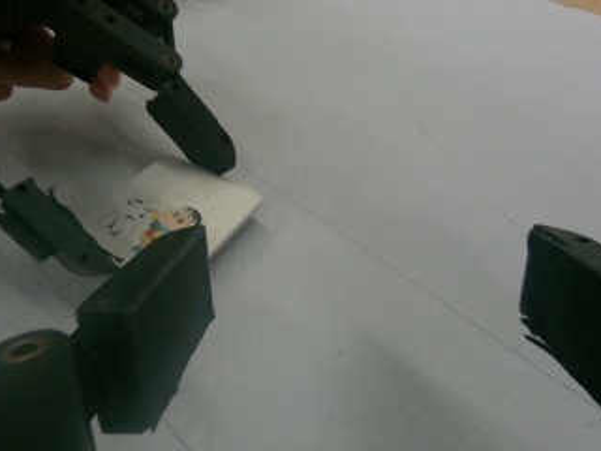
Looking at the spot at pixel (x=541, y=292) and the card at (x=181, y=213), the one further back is the card at (x=181, y=213).
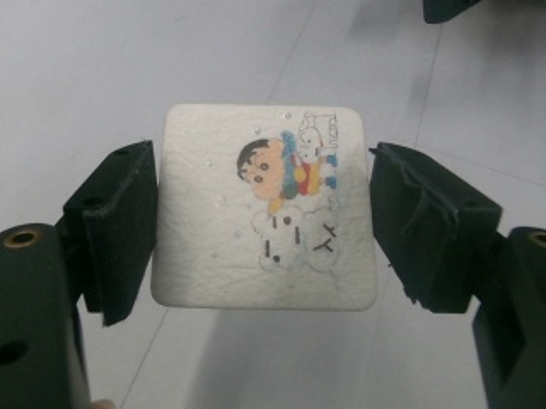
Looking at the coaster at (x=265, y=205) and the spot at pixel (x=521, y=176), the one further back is the spot at pixel (x=521, y=176).
